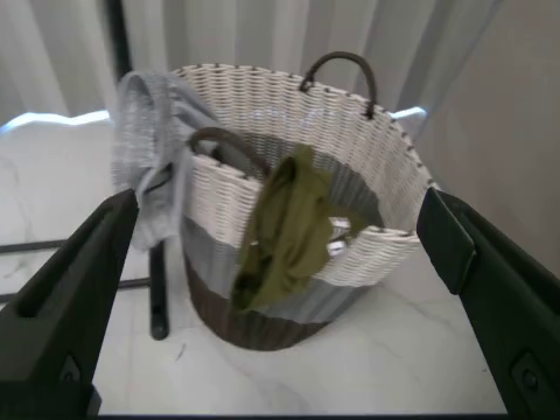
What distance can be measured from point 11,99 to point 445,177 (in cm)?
140.9

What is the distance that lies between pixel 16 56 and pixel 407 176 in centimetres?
119.1

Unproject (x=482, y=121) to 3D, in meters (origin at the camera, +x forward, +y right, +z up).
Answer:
(1.087, 0.560, 0.245)

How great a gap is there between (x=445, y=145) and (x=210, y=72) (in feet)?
2.670

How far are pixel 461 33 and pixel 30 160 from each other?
145.9 centimetres

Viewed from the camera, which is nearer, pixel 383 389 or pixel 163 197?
pixel 163 197

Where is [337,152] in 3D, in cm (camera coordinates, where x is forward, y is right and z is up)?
(72.5, 10.7, 11.0)

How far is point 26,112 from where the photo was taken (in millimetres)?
1201

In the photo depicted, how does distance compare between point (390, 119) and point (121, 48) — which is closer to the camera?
point (121, 48)

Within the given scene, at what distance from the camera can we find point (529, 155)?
3.134 ft

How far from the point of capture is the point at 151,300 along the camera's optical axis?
797 millimetres

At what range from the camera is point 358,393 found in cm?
75.5

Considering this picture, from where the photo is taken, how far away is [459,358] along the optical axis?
840mm

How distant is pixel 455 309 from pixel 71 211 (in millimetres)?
1000

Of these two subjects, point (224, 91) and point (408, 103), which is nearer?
point (224, 91)

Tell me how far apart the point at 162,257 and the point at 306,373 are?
41.8 cm

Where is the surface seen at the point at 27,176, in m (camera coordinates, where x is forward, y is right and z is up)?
(1.025, -0.729, 0.097)

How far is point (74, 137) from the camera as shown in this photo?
117.2 centimetres

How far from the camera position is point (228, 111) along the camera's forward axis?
76.8 centimetres

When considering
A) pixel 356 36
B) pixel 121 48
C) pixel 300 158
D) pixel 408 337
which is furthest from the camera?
pixel 356 36

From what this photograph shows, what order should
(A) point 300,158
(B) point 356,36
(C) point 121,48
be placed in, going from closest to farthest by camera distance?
(A) point 300,158 < (C) point 121,48 < (B) point 356,36

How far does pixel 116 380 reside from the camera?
27.41 inches

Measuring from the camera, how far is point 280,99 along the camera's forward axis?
723 mm
